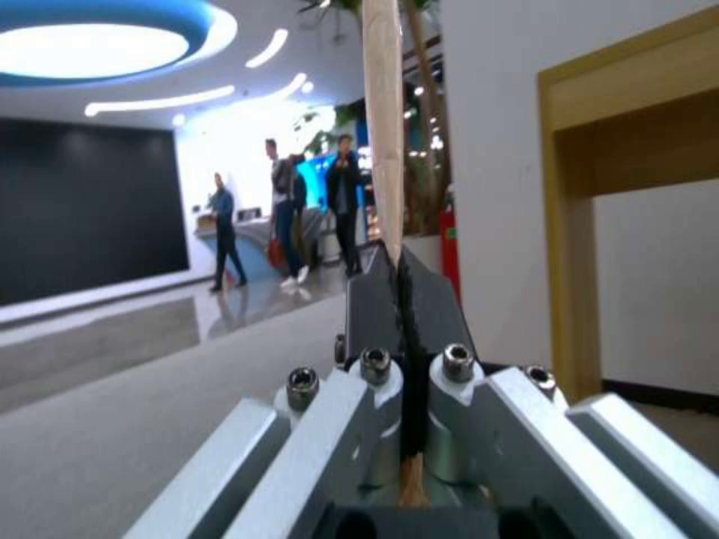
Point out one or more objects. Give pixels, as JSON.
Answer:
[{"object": "stick", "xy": [384, 120]}]

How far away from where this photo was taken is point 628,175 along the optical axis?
1022 millimetres

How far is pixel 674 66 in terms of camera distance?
2.182 feet

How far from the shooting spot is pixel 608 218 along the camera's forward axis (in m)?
1.366

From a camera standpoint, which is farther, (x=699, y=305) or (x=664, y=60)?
(x=699, y=305)

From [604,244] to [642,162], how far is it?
0.459 metres

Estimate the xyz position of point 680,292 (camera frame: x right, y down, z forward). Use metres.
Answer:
(1.094, 0.053, 1.246)

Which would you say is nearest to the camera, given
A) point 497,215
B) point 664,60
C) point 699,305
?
point 664,60

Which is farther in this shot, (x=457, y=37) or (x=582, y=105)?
(x=457, y=37)

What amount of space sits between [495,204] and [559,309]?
89.3 centimetres

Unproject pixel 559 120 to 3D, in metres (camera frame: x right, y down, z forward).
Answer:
(0.436, -0.251, 0.804)

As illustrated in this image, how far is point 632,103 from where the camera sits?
28.01 inches

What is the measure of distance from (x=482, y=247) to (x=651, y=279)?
2.101 ft

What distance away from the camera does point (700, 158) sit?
2.948ft

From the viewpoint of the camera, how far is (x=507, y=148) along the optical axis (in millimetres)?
1588

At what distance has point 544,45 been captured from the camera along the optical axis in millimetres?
1431

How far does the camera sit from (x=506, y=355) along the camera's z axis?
1.698 m

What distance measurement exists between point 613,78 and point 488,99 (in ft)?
3.042
